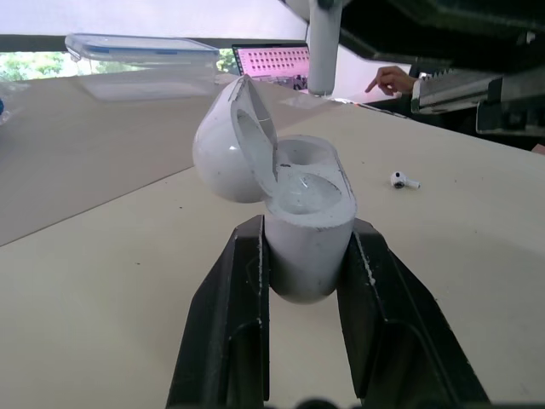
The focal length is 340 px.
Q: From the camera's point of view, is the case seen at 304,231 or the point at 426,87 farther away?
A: the point at 426,87
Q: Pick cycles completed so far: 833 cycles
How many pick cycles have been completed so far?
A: 833 cycles
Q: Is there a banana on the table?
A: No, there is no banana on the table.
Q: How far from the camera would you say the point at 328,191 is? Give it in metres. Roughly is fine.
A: 0.08 meters
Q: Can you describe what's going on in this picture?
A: A black gripper holds an open white earbud case above a pale table, with a loose earbud, a clear plastic container and a laptop further back.
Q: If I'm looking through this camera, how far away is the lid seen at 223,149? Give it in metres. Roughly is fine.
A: 0.06 meters
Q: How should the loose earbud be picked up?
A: Gently, by its stem.
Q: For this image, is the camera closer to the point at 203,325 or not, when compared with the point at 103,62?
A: yes
